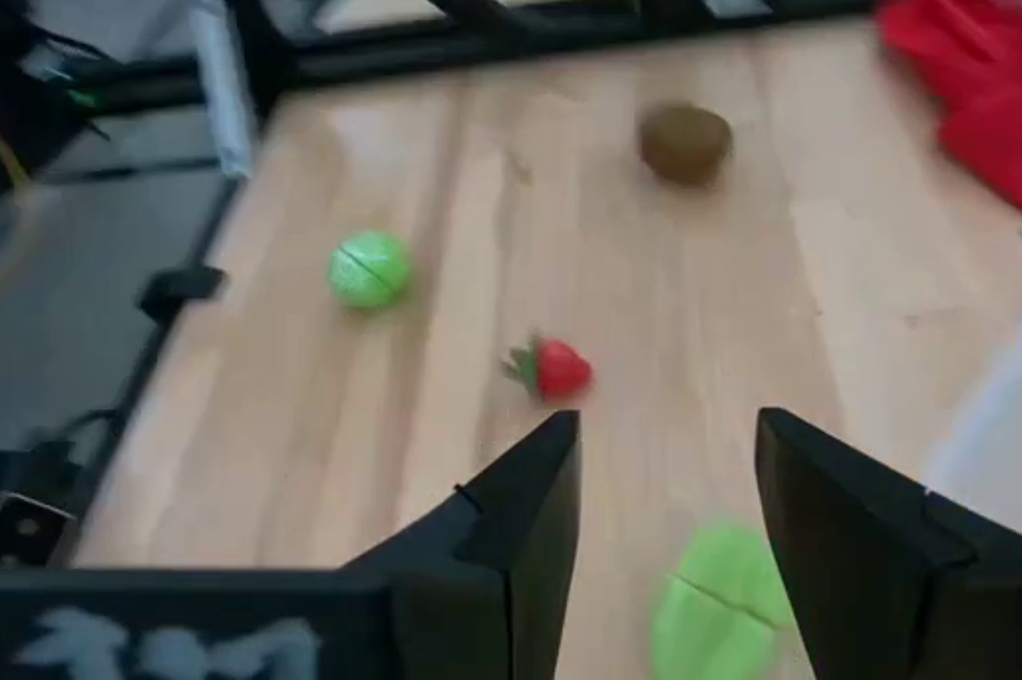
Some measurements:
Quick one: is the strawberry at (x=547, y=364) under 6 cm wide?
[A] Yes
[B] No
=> A
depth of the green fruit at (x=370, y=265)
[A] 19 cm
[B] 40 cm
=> B
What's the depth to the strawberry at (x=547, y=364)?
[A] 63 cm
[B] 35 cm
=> B
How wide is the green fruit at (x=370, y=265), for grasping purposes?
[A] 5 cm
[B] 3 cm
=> A
